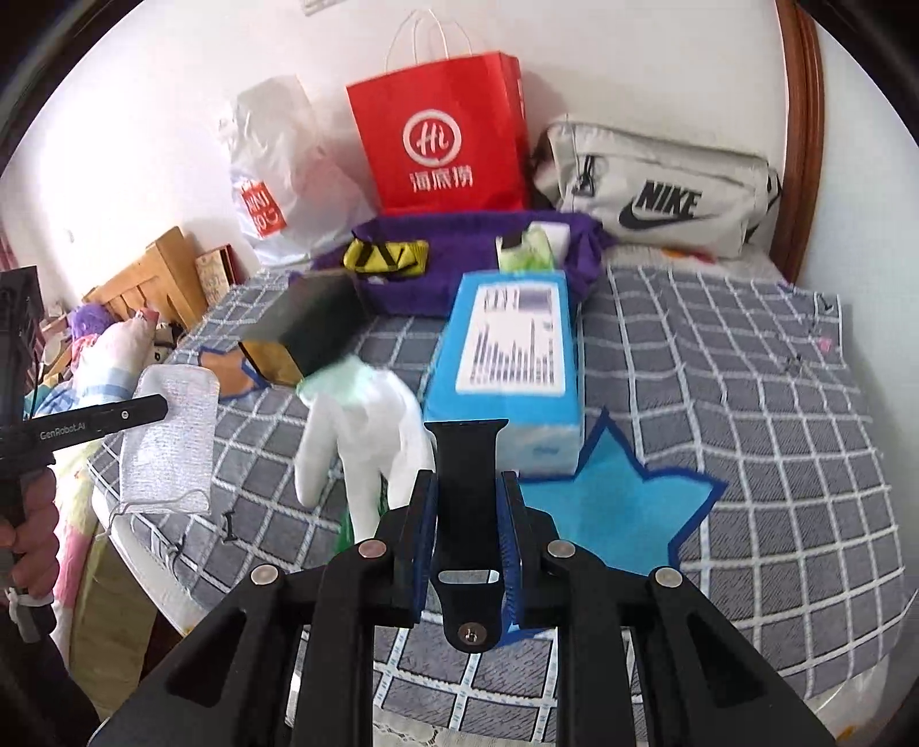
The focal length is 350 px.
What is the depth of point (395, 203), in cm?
49.3
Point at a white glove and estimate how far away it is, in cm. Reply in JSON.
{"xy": [367, 436], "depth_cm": 24.5}
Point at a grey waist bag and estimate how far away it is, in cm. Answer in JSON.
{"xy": [660, 195], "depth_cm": 35.4}
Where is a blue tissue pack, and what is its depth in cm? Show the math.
Location: (516, 367)
Opposite edges: (429, 377), (578, 372)
Apparent span = √((578 - 429)² + (377 - 372)²) = 149 px
Real span ≈ 9.0 cm
Distance from the camera = focal length · real span / apparent span = 350 · 9.0 / 149 = 21.1 cm
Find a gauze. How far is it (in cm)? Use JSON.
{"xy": [169, 442], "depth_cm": 18.4}
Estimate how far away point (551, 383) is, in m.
0.20
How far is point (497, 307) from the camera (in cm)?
25.3
